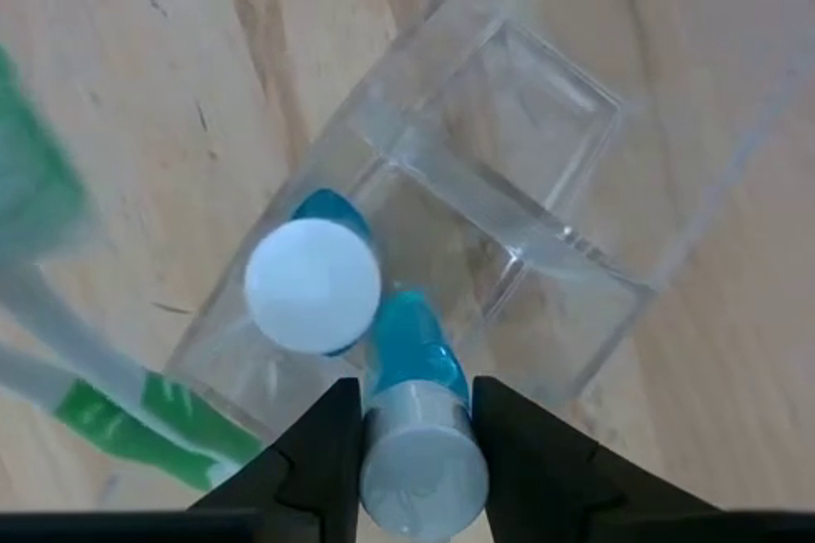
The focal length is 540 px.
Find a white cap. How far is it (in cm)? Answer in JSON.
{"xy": [312, 275], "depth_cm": 9.6}
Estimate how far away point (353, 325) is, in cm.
9.7
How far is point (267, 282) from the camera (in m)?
0.097
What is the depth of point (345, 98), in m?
0.176
